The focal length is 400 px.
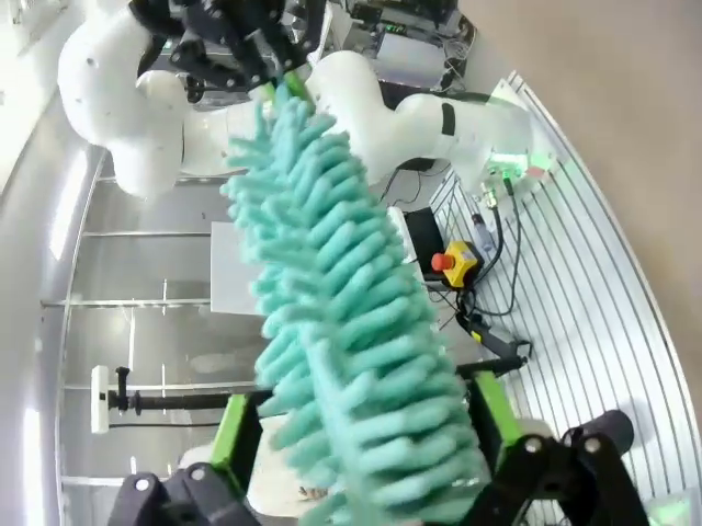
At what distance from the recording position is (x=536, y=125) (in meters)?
0.512

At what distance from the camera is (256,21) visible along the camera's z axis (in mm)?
197

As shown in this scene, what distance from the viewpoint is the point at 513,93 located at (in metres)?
0.548

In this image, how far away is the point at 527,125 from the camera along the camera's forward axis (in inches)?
20.32

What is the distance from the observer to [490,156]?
0.529m

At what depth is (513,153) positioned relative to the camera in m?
0.523

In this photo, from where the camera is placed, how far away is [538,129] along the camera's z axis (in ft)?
1.676

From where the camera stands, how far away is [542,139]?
50.3 cm

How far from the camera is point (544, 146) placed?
50.1 centimetres
